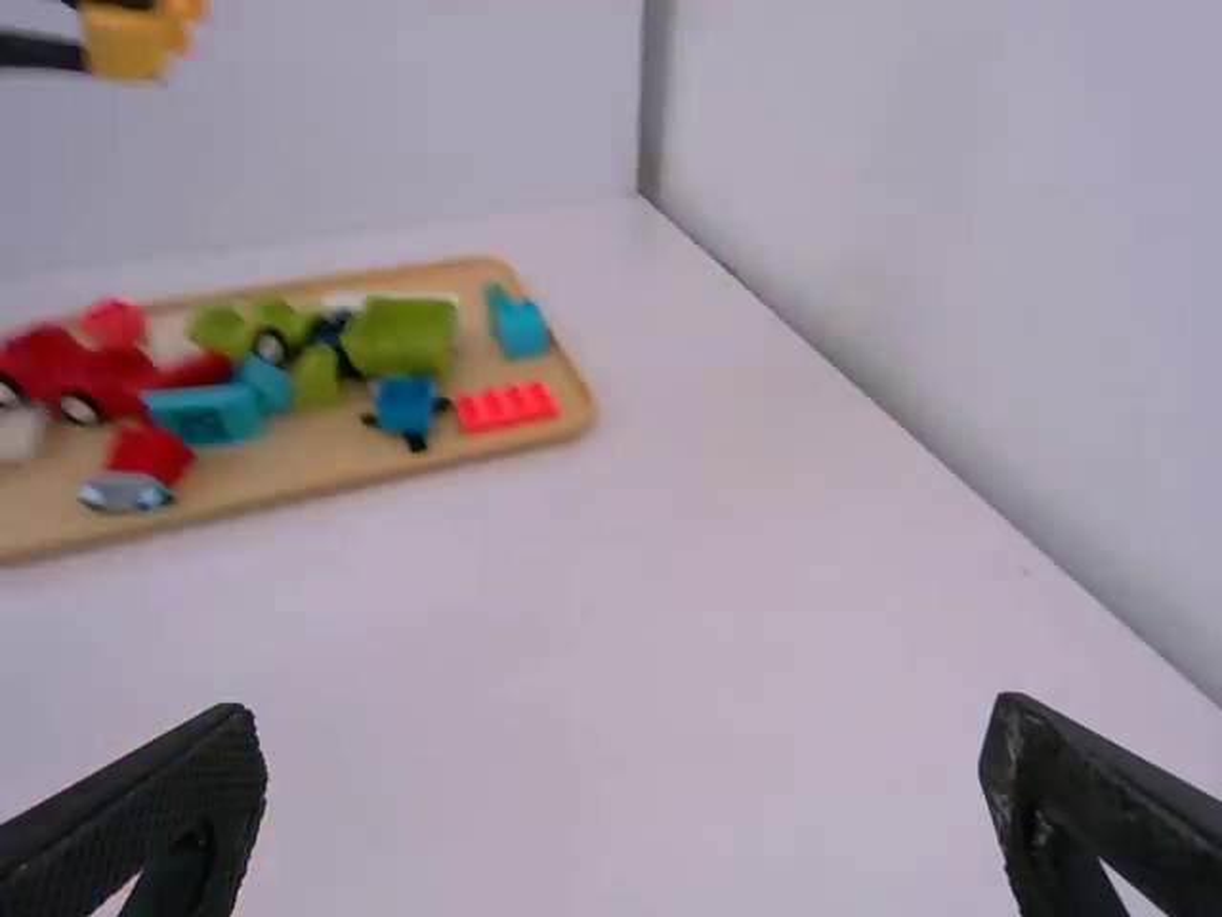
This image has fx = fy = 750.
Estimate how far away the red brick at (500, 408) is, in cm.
49.5
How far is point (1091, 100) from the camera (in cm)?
37.2
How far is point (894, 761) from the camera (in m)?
0.326
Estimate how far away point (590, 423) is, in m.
0.499
